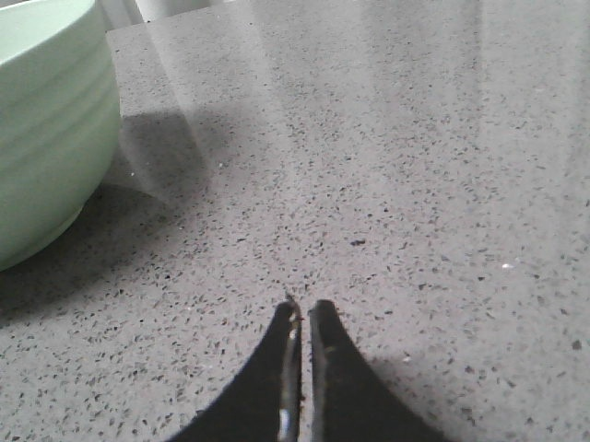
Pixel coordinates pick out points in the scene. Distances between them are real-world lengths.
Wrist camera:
Query: how far away is point 340,389 from point 418,201
Result: 139 mm
Query: please estimate depth for point 504,296
Result: 154 mm
Query: Can you tell me which is farther away, point 53,280 or point 340,389?
Result: point 53,280
Query: Is point 326,211 more in the foreground than point 50,420? Answer yes or no.
Result: no
Query: Is point 162,378 nearer to the camera than point 418,201, or the other way round?
Result: point 162,378
Query: Next, the distance between point 162,378 and point 53,280.
Result: 93 mm
Query: Please give distance of point 504,296 from point 50,420.
Result: 161 mm
